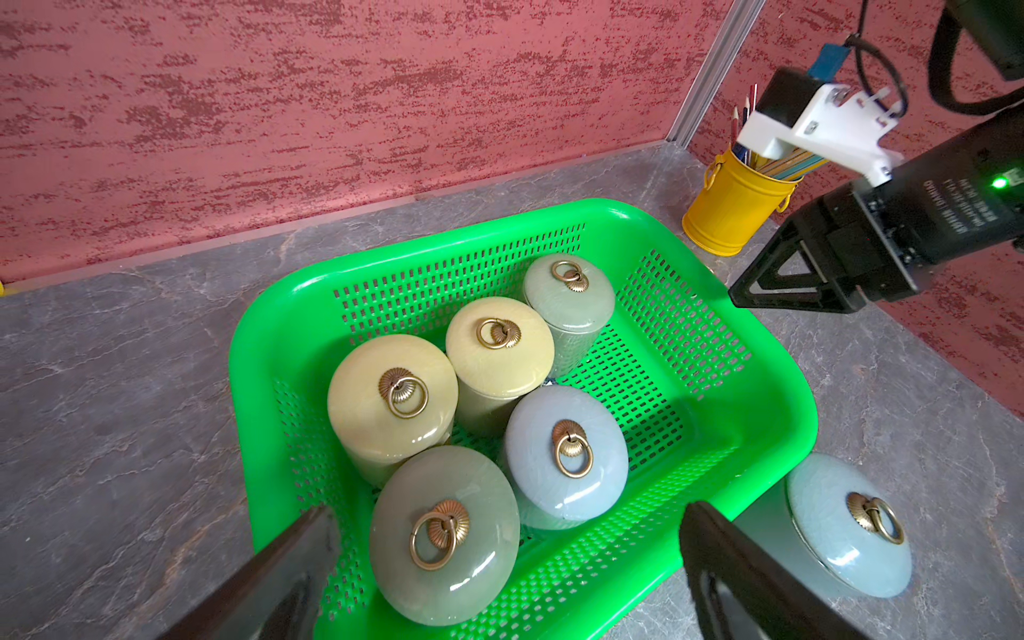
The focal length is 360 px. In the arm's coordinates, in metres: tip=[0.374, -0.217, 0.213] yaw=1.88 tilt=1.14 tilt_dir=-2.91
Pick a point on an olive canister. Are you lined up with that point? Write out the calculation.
Olive canister: at (444, 537)
Spot straight below the gripper: (472, 568)
Error right in the image: about -0.016 m
Error up in the image: about 0.012 m
Image right, in the arm's axes = (cos(yaw), sin(yaw)) = (cos(1.88), sin(1.88)) = (-0.304, 0.953)
Image up, in the arm's axes = (-sin(yaw), cos(yaw)) = (-0.953, -0.304)
Move = error right * image right + error up * image up = -0.016 * (-0.304, 0.953) + 0.012 * (-0.953, -0.304) = (-0.007, -0.019) m
Goal = tip + move = (0.374, -0.217) + (-0.007, -0.019) = (0.367, -0.236) m
Distance to move = sqrt((-0.007)^2 + (-0.019)^2) = 0.02025 m
Lined up (within 0.02 m)? 0.02025 >= 0.02, so no
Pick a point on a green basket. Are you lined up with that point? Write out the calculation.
Green basket: at (777, 398)
Spot straight below the gripper: (472, 568)
Error right in the image: about 0.233 m
Error up in the image: about 0.107 m
Image right, in the arm's axes = (cos(yaw), sin(yaw)) = (cos(1.88), sin(1.88)) = (-0.304, 0.953)
Image up, in the arm's axes = (-sin(yaw), cos(yaw)) = (-0.953, -0.304)
Move = error right * image right + error up * image up = 0.233 * (-0.304, 0.953) + 0.107 * (-0.953, -0.304) = (-0.173, 0.190) m
Goal = tip + move = (0.374, -0.217) + (-0.173, 0.190) = (0.201, -0.027) m
Distance to move = sqrt((-0.173)^2 + 0.190^2) = 0.257 m
Lined up (within 0.02 m)? 0.257 >= 0.02, so no
